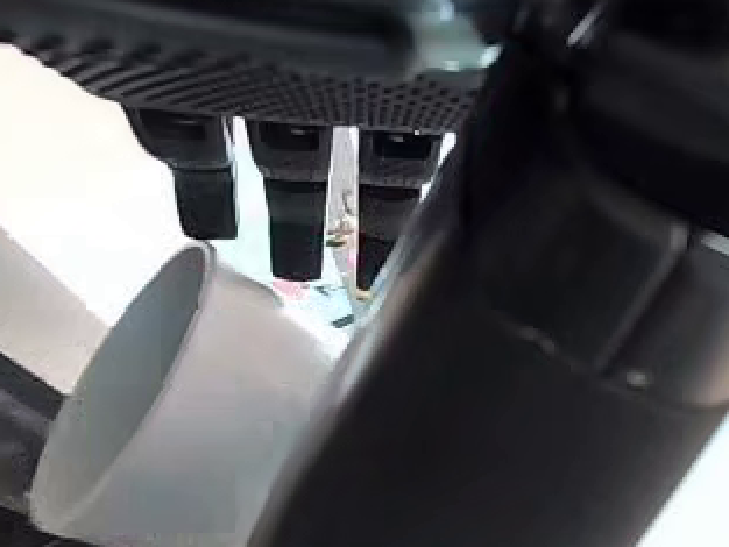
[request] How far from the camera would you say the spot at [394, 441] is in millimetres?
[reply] About 62 mm
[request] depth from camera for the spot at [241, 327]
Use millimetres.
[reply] About 152 mm
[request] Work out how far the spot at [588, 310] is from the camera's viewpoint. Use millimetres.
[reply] About 53 mm
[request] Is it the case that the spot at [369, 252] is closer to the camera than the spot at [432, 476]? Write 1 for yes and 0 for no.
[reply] 0
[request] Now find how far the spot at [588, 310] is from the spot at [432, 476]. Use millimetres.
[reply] About 21 mm
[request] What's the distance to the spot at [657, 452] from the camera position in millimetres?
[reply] About 58 mm
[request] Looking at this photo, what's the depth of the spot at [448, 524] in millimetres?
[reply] About 63 mm
